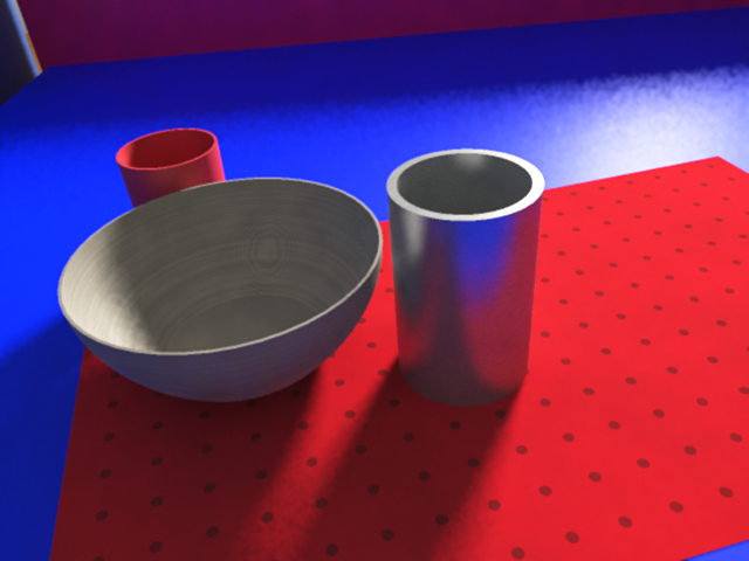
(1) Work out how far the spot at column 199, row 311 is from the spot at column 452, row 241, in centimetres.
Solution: 19.9
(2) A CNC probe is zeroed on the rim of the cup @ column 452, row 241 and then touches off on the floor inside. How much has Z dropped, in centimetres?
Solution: 10.5
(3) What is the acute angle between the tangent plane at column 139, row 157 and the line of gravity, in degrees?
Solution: 1
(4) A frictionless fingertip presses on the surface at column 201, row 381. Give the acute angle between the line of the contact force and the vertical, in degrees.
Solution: 71
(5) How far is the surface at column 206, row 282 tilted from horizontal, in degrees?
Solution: 49
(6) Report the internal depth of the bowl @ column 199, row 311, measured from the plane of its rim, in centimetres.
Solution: 6.5
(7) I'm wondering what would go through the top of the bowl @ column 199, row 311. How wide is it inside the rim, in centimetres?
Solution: 16.6
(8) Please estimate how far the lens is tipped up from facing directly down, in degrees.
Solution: 55
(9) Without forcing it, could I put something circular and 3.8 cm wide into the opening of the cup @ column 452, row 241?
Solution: Yes.
